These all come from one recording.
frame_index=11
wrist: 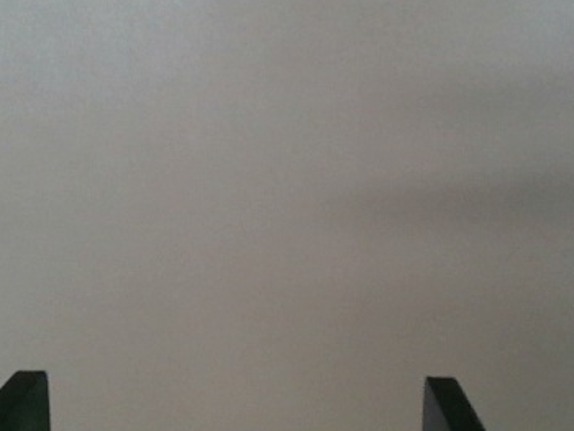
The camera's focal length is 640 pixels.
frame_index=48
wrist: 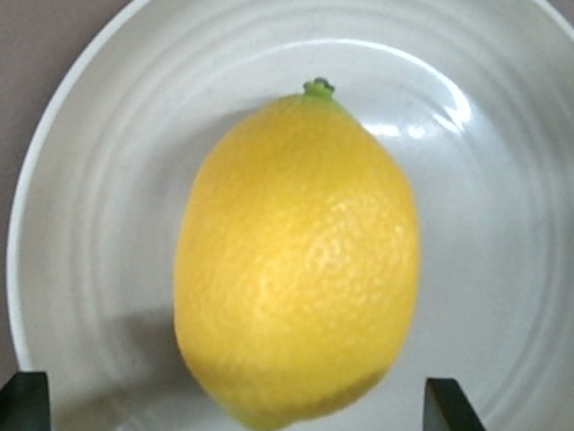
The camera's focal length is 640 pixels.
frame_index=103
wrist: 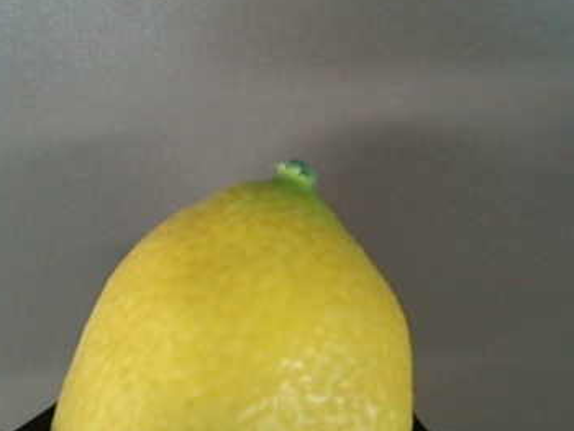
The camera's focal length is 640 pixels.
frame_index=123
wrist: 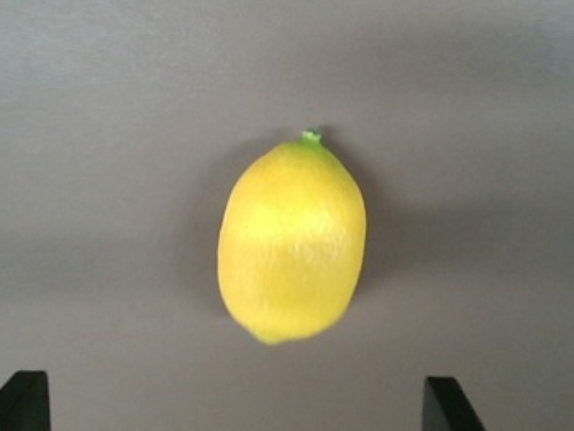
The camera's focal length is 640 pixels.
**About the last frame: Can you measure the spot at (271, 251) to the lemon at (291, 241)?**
0.4in

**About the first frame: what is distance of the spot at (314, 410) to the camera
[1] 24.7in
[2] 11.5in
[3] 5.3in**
1

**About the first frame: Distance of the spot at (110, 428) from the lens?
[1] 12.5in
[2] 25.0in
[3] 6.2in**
2

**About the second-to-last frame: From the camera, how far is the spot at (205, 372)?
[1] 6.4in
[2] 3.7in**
2

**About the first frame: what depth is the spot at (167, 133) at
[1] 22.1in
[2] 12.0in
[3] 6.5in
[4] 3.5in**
1

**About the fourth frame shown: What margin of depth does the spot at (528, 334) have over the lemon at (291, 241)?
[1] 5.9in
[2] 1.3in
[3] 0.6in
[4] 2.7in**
4

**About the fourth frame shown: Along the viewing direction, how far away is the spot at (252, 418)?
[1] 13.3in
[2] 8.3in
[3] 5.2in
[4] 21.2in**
1

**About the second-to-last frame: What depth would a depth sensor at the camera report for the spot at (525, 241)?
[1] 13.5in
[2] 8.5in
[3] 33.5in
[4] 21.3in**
2

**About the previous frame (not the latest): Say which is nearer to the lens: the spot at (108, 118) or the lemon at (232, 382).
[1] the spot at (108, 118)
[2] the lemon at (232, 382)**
2

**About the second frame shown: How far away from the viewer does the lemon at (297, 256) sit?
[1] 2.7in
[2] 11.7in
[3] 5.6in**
3

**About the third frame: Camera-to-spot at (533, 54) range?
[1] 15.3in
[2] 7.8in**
2

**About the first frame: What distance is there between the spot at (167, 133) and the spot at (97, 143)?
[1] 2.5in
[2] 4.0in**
1

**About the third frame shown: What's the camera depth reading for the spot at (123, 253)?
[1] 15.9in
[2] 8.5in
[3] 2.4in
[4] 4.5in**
2

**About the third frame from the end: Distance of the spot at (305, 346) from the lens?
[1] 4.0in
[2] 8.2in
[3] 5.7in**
3

